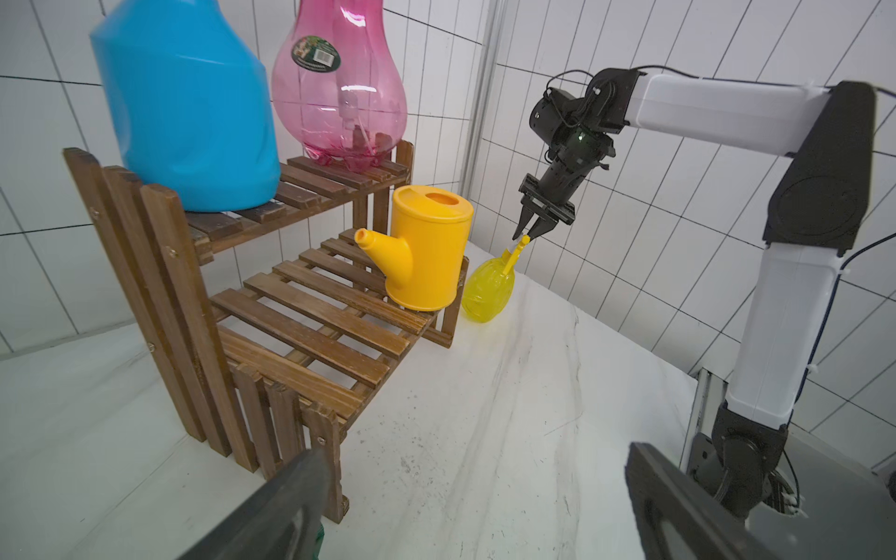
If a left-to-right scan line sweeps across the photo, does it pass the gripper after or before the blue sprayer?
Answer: After.
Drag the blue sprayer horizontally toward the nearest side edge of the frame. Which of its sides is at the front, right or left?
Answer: Left.
